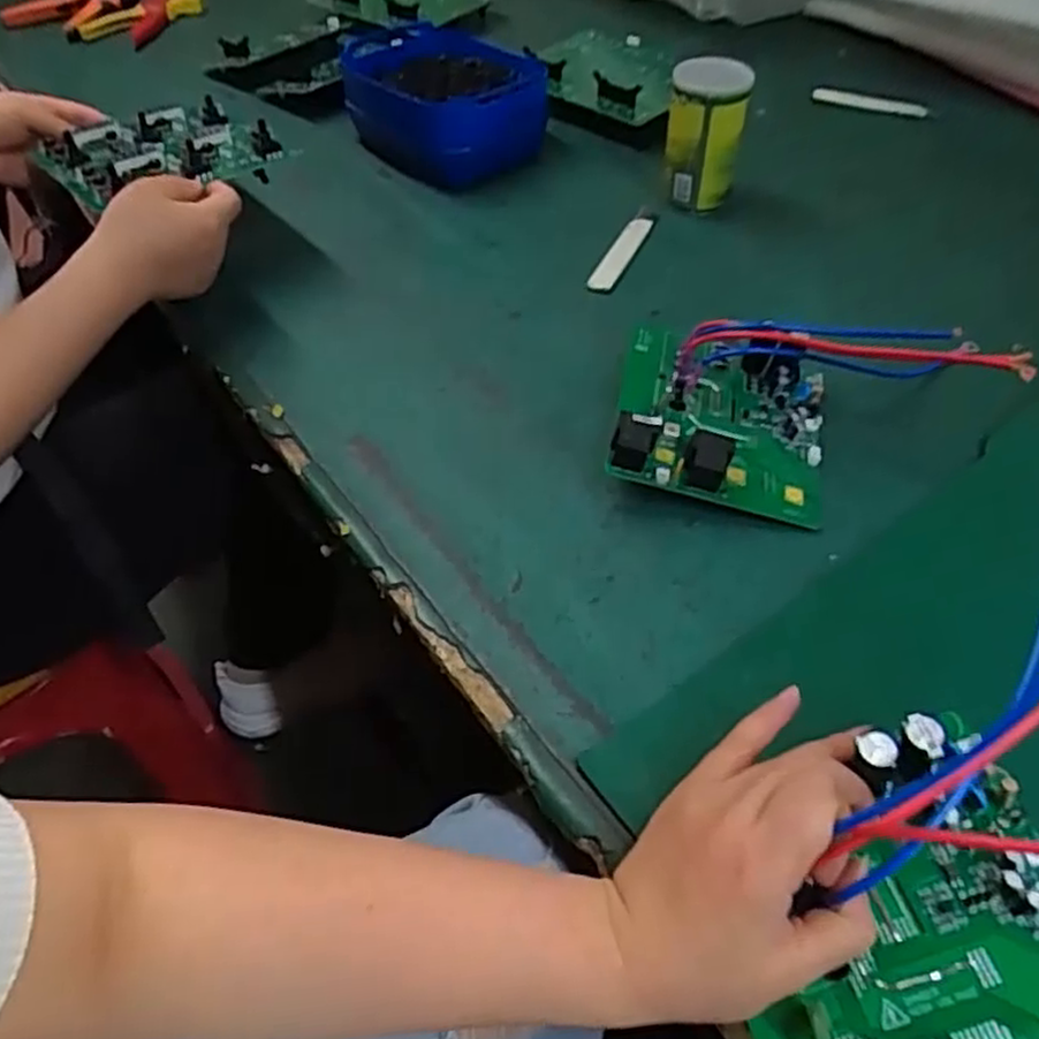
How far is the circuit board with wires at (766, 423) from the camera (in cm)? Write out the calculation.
Opposite edges: (626, 361), (1036, 375)
Physical size: about 26.6 cm
Size in the image = sqrt((1036 - 626)^2 + (375 - 361)^2) = 410 px
Focal length: about 820 px
Distance from the camera = focal length * physical size / size in the image = 820 * 26.6 / 410 = 53.2 cm
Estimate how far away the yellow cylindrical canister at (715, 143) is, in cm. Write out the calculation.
Opposite edges: (718, 56), (683, 209)
Physical size: about 13.9 cm
Size in the image = sqrt((718 - 683)^2 + (209 - 56)^2) = 157 px
Distance from the camera = focal length * physical size / size in the image = 820 * 13.9 / 157 = 72.6 cm
